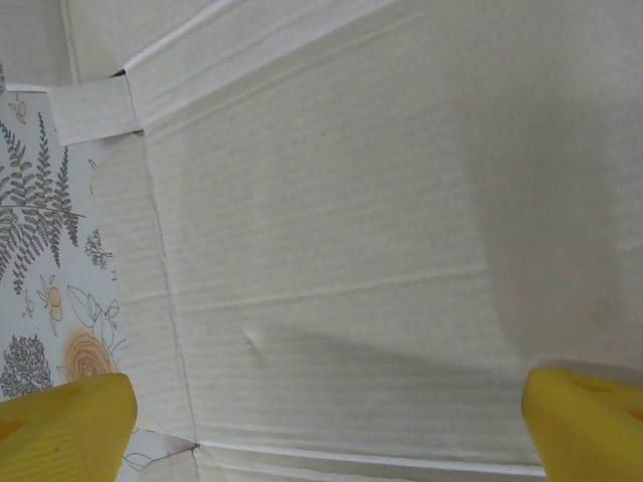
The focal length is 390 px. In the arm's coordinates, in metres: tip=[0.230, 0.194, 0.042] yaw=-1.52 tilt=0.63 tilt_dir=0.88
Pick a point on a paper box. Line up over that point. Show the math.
Paper box: pixel (372, 210)
Spot straight below the gripper: (374, 354)
Gap right in the image ≈ -0.001 m
Gap up in the image ≈ 0.044 m
Image right, in the arm's axes = (cos(yaw), sin(yaw)) = (cos(-1.52), sin(-1.52)) = (0.051, -0.999)
Image up, in the arm's axes = (-sin(yaw), cos(yaw)) = (0.999, 0.051)
Move = gap right × image right + gap up × image up = -0.001 × (0.051, -0.999) + 0.044 × (0.999, 0.051) = (0.044, 0.003) m
Target = tip + move = (0.230, 0.194) + (0.044, 0.003) = (0.274, 0.197) m
Length of the move = √(0.044² + 0.003²) = 0.044 m
Already lined up (within 0.02 m)? 0.044 ≥ 0.02, so no
